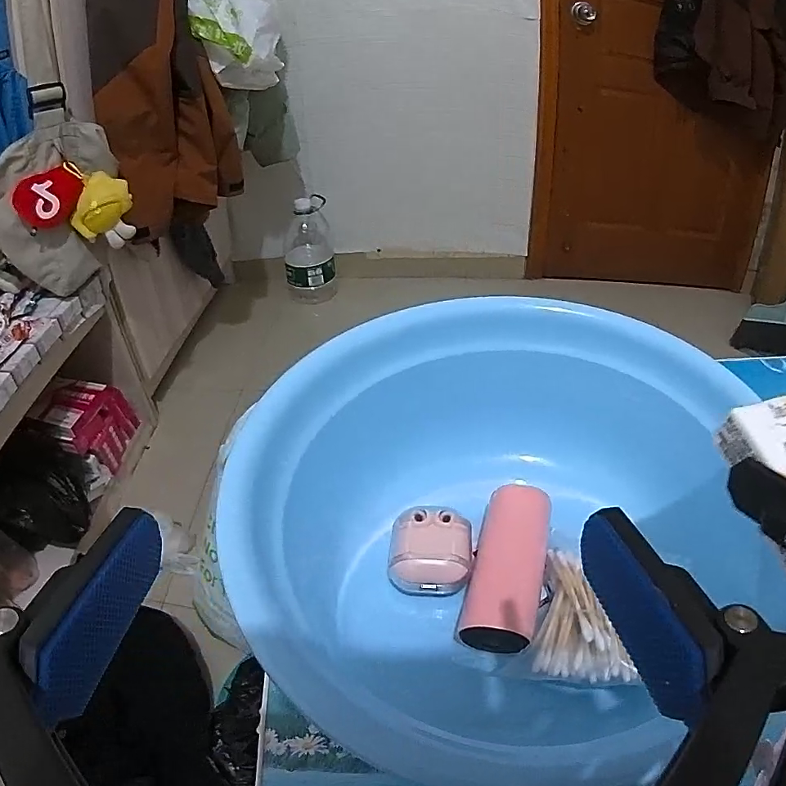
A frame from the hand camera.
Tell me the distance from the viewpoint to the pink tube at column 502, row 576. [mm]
I'd say 214 millimeters.
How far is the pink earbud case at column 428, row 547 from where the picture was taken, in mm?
Maybe 232 millimeters.
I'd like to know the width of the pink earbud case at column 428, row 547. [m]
0.041 meters or so.
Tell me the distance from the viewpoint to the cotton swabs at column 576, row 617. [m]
Roughly 0.189 meters from the viewpoint.
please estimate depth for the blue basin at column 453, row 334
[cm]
28.2 centimeters, roughly.
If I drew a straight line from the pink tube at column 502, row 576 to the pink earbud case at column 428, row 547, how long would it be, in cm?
That's roughly 3.9 centimeters.
